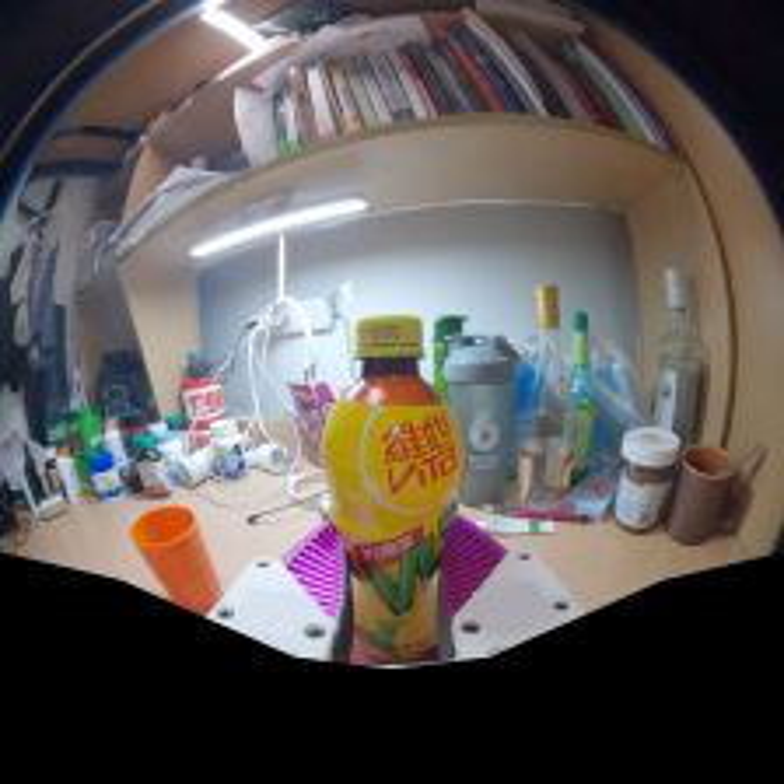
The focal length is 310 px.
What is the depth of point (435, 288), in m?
0.63
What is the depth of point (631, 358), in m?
0.54
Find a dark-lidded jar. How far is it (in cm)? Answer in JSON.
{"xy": [645, 477], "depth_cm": 23.7}
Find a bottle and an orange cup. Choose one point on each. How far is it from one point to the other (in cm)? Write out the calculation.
Bottle: pixel (393, 481), depth ≈ 9.0 cm
Orange cup: pixel (176, 554), depth ≈ 16.9 cm
Gap in the image plane ≈ 20.4 cm
Depth gap = 16.9 - 9.0 = 7.9 cm
Total distance = √(gap in the image plane² + depth gap²) = √(20.4² + 7.9²) = 21.9 cm
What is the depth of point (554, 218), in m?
0.53
